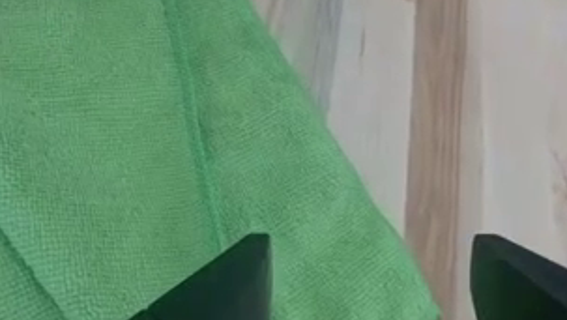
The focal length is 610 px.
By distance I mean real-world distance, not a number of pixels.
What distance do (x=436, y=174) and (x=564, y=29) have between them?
17.1cm

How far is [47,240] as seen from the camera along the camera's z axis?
0.699 feet

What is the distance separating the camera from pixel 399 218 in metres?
0.274

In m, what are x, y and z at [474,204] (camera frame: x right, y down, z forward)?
(0.094, 0.022, 0.293)

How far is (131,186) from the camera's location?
9.20 inches

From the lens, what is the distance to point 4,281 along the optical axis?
205 mm

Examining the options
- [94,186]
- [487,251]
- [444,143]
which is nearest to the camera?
[487,251]

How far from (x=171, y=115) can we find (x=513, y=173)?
0.587 ft

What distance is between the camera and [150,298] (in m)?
0.219

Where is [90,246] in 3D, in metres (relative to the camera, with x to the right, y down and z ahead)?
(-0.068, 0.030, 0.218)

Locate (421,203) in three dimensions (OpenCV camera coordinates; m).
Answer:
(0.065, 0.020, 0.282)

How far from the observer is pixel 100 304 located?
0.694 ft

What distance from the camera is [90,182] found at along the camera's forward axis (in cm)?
22.9

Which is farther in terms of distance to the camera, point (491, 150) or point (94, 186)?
point (491, 150)

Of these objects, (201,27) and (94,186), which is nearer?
(94,186)

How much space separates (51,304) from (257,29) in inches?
6.01

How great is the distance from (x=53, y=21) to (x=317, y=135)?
0.397 feet

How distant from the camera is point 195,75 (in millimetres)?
265

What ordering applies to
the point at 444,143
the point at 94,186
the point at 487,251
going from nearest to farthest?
the point at 487,251, the point at 94,186, the point at 444,143

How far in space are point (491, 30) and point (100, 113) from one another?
235 mm

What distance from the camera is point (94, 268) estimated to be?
21.6 cm

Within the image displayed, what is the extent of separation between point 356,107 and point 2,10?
0.158 metres

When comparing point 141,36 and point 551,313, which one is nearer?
point 551,313
